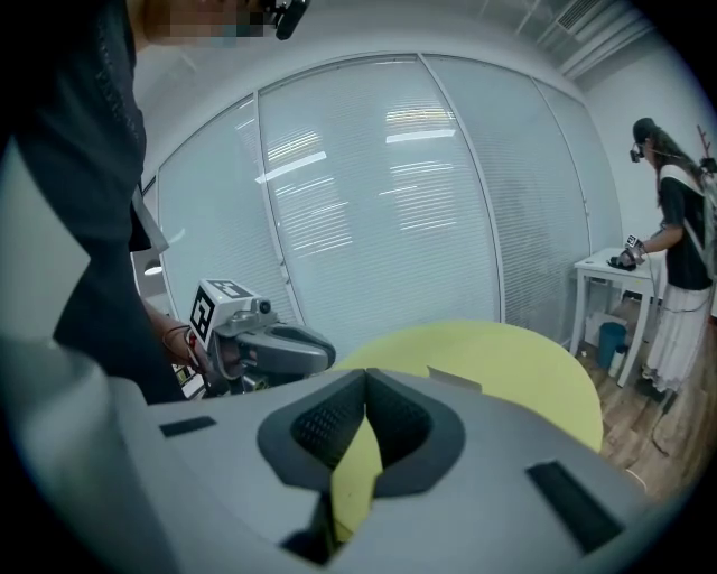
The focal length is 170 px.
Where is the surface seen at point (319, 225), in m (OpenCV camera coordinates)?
(-0.209, -0.284, 0.782)

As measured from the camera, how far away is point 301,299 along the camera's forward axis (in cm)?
84.0

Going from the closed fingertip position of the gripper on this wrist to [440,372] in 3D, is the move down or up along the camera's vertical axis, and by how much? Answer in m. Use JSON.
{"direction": "down", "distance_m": 0.179}

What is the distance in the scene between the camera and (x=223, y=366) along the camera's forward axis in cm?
16.5

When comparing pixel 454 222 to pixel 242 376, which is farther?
pixel 454 222

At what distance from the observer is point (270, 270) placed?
817 millimetres

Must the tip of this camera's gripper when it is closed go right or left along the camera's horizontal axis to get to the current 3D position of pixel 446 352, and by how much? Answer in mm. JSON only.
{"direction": "right", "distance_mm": 302}

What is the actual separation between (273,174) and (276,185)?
70 millimetres

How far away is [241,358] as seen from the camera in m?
0.164

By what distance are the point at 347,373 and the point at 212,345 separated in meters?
0.188

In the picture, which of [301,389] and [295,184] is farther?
[295,184]

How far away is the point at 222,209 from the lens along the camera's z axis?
77.1cm

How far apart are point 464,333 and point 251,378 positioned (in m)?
0.709

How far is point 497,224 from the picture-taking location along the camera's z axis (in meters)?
0.747

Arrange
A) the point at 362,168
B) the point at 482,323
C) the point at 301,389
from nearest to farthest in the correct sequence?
the point at 301,389
the point at 482,323
the point at 362,168

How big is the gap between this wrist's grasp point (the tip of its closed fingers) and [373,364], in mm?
533

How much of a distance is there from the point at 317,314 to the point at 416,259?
57.0 centimetres

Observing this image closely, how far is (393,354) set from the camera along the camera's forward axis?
0.614 meters

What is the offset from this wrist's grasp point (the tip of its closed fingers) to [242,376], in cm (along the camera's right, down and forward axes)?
(-14.1, 6.0, 6.0)

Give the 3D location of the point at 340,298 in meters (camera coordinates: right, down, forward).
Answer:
(-0.114, 0.073, 0.836)

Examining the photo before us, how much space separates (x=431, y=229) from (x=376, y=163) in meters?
0.425

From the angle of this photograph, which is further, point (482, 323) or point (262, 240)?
point (262, 240)

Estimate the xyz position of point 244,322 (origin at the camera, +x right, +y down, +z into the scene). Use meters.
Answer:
(-0.143, 0.046, 0.178)

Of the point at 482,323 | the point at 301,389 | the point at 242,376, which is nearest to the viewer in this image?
the point at 301,389

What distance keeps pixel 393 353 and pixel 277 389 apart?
0.616 meters

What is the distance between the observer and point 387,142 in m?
0.701

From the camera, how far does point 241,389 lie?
7.18 inches
